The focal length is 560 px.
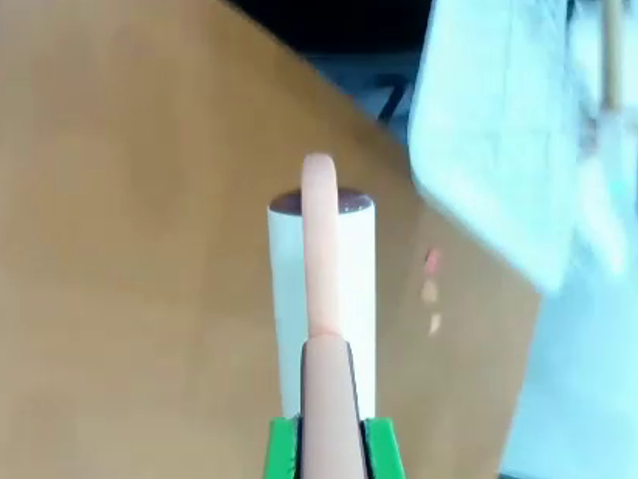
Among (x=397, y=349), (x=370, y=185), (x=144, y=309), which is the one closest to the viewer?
(x=144, y=309)

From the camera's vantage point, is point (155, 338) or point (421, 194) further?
point (421, 194)

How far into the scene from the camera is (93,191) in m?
0.372

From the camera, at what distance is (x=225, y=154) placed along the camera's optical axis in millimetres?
458

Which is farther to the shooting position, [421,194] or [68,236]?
[421,194]

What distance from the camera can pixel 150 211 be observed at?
0.409 meters

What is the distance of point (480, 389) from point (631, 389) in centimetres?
93.8

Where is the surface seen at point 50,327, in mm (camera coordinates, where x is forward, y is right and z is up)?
(352, -185, -57)

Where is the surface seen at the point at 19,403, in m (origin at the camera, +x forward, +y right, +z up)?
(0.335, -0.206, -0.107)

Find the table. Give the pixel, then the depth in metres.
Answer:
(36, 231), 0.341 metres

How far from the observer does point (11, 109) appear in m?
0.321

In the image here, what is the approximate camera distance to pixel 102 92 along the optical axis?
1.218 feet

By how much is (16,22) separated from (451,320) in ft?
2.115

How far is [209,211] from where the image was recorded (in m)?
0.450

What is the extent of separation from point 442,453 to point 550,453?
0.987 metres

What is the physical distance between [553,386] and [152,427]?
151.2 centimetres

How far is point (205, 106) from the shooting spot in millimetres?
438

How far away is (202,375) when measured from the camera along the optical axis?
1.483 feet
